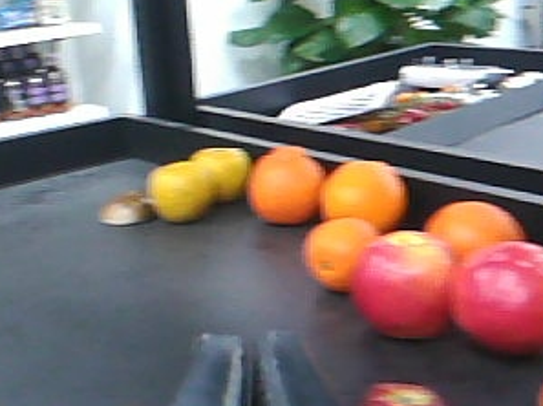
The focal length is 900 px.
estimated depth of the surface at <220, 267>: 39.4 in
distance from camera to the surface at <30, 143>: 54.1 in
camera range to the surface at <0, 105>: 118.5 in
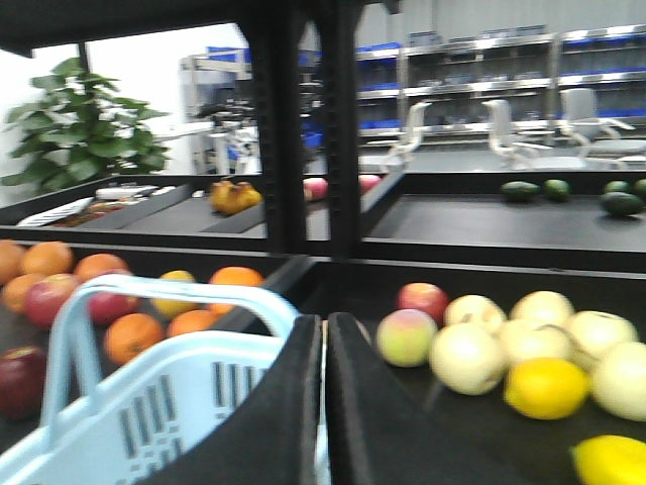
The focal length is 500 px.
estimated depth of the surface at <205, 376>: 18.3 in
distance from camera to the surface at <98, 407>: 15.0 in
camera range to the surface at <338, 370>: 3.6 in
